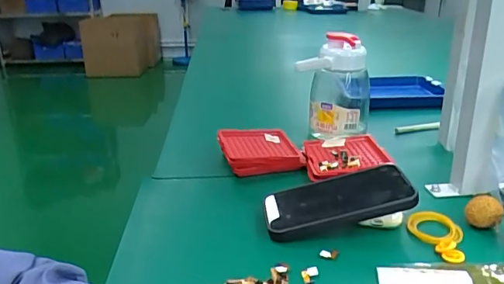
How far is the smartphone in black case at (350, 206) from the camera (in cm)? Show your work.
Edges: (266, 223), (412, 184)
Real size ≈ 16.6 cm
Apparent size = √((412 - 266)² + (223 - 184)²) = 151 px
Focal length ≈ 450 px
Depth = focal length × real size / apparent size = 450 × 16.6 / 151 = 49.5 cm
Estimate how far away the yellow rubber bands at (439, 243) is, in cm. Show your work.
Edges: (410, 214), (465, 259)
Real size ≈ 7.4 cm
Apparent size = √((465 - 410)² + (259 - 214)²) = 71 px
Depth = focal length × real size / apparent size = 450 × 7.4 / 71 = 46.9 cm
